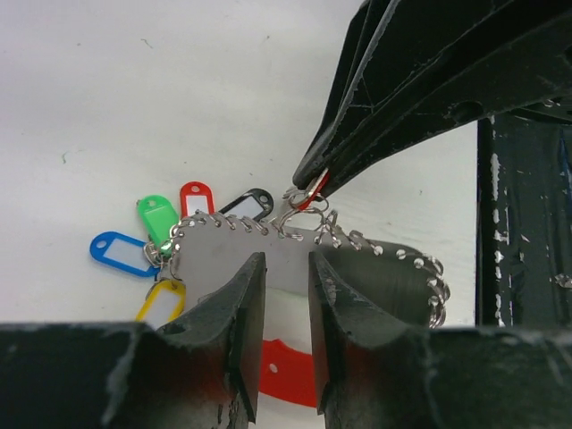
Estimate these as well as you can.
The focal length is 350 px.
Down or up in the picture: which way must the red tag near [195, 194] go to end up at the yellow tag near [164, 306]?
down
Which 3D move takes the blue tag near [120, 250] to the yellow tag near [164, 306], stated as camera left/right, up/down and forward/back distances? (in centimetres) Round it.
right by 3 centimetres, down by 3 centimetres, back by 2 centimetres
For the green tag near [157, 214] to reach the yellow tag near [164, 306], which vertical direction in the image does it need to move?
down
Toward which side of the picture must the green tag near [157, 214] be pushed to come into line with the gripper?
right
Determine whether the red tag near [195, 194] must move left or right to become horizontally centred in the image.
right
